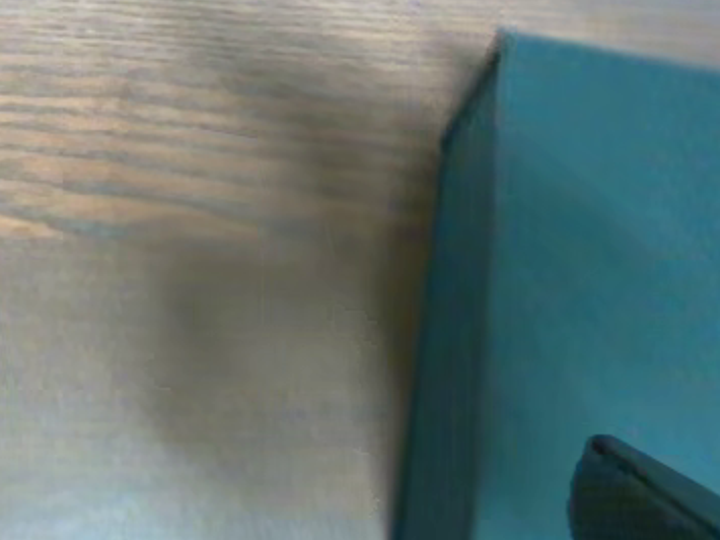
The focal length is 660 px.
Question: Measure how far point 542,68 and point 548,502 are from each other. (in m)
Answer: Close to 0.134 meters.

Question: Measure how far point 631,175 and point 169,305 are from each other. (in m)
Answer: Close to 0.173 meters.

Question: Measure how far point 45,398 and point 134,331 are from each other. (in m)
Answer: Close to 0.042 meters.

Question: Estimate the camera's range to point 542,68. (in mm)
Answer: Approximately 223 millimeters.

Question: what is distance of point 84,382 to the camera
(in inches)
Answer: It's 9.7 inches away.

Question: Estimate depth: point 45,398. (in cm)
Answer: 24.3 centimeters from the camera.

